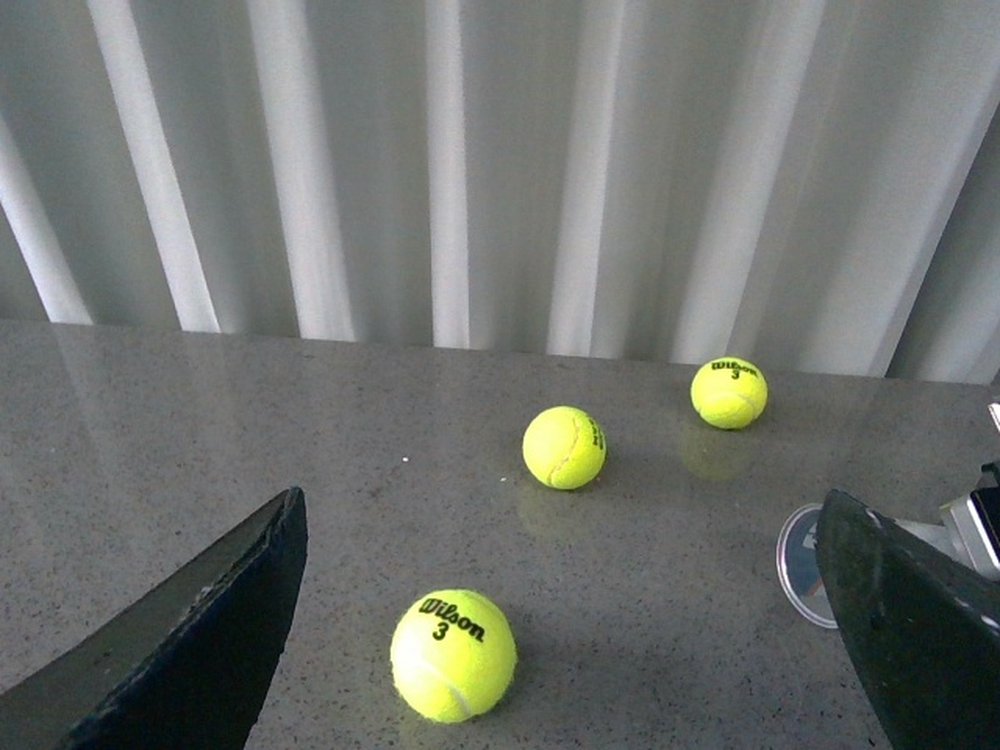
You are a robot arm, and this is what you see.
Q: Alignment to the ball at (453,652), two components please: lateral and vertical. Answer in a sentence.
A: You point straight at the ball at (453,652) after moving 3.2 cm to the left and 20.5 cm down.
Q: How much does the wrist need to advance for the fingertips to be even with the ball at (453,652)? Answer in a sentence.
A: For the fingertips to be even with the ball at (453,652), the arm must advance 12.7 cm.
